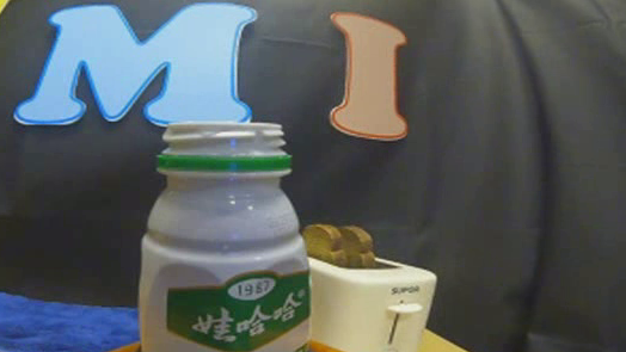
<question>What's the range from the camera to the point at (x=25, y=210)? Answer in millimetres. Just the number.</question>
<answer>407</answer>
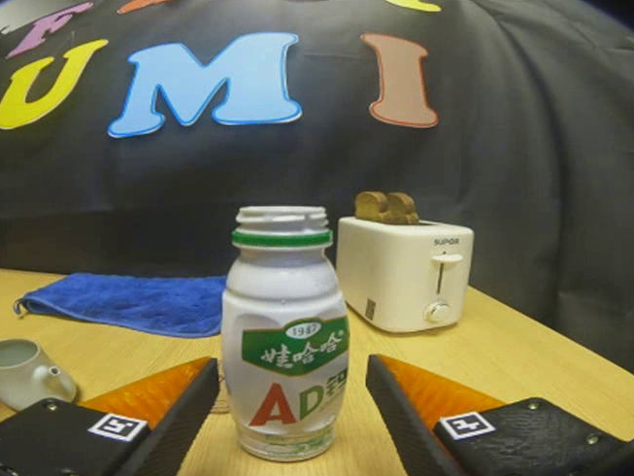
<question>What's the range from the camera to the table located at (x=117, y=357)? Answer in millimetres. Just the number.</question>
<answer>218</answer>
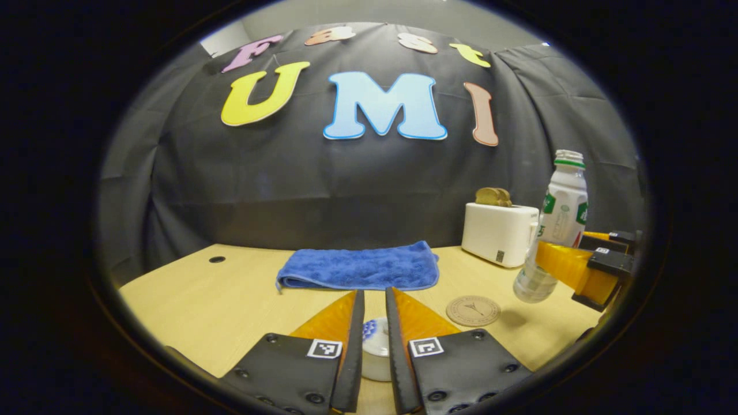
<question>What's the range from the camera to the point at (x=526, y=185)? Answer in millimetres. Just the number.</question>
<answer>640</answer>
